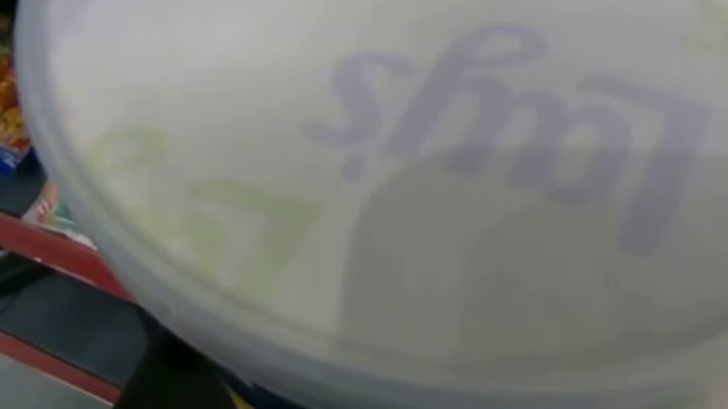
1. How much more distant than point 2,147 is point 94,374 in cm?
31 cm
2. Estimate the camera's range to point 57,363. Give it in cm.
104 cm
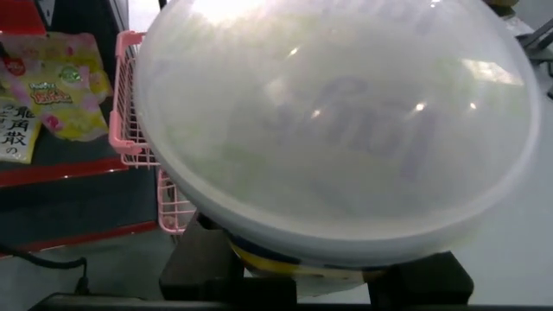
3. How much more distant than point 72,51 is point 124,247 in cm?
42 cm
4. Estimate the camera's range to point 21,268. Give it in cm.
96 cm
